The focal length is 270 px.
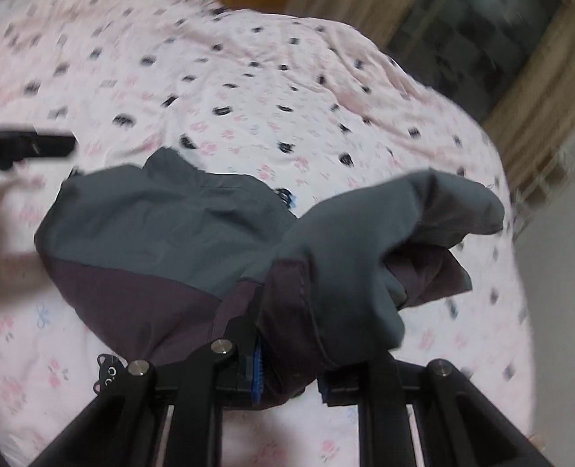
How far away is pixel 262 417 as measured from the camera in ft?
0.548

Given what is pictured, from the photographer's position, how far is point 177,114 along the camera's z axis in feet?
1.170

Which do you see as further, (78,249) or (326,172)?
(326,172)

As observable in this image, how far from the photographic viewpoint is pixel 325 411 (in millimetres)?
188

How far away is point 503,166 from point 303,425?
7.027ft

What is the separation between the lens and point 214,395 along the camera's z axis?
60 mm

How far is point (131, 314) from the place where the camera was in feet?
0.479

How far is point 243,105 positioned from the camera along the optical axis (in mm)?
459

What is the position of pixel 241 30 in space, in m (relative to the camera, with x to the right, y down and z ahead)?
(-0.141, -0.618, 0.655)

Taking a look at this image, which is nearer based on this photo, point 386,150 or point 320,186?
point 320,186

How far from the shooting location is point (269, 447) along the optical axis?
6.04 inches

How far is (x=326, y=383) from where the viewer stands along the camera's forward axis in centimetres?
6.9

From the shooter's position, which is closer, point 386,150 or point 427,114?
point 386,150

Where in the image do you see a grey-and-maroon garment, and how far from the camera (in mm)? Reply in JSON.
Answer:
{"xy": [172, 236], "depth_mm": 195}

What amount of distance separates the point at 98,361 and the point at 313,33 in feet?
3.164

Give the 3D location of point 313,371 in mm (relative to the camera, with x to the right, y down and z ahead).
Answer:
(7, 41, 73)

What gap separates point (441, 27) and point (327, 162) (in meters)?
1.877

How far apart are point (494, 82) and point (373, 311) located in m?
2.206
